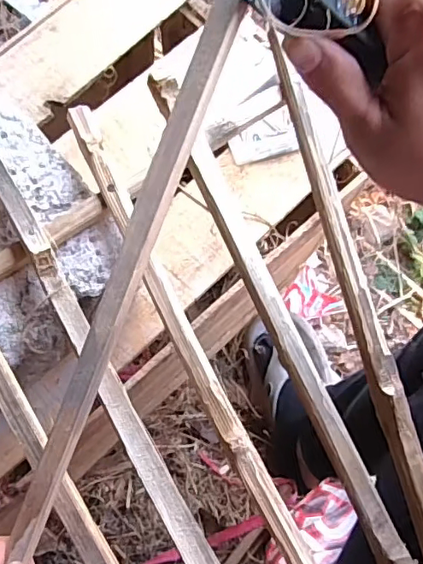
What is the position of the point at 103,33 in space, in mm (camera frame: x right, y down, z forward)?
(-118, -249, 595)

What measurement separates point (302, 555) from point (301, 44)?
28.4 cm

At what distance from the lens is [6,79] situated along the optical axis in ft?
1.882

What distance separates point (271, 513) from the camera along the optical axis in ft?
1.089

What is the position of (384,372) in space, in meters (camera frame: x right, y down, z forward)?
(0.119, 0.070, 0.388)

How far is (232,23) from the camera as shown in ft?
0.822

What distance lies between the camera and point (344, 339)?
35.57 inches

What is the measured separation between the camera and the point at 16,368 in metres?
0.385

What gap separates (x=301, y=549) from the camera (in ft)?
1.066

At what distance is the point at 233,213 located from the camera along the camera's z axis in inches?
16.48

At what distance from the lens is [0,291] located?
0.392 m

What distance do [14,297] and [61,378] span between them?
4.01 inches

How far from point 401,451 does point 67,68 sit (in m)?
0.488

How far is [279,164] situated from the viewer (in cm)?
57.3

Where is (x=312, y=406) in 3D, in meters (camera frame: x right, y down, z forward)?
(0.068, 0.091, 0.373)

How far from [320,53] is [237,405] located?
0.631 metres
